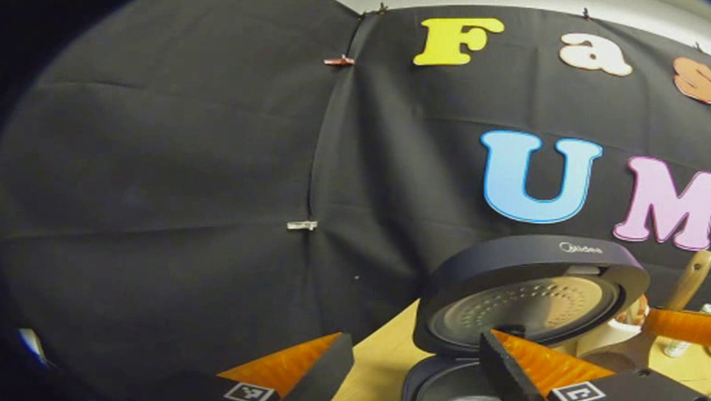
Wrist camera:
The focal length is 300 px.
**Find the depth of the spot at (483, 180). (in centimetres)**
73.8 cm

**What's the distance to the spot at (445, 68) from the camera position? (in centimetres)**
76.8 cm

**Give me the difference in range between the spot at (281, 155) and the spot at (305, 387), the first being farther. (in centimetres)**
79.9 cm

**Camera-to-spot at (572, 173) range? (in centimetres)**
60.1 cm

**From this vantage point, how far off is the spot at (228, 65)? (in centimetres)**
67.3 cm

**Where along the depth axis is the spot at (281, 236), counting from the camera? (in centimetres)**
94.5 cm

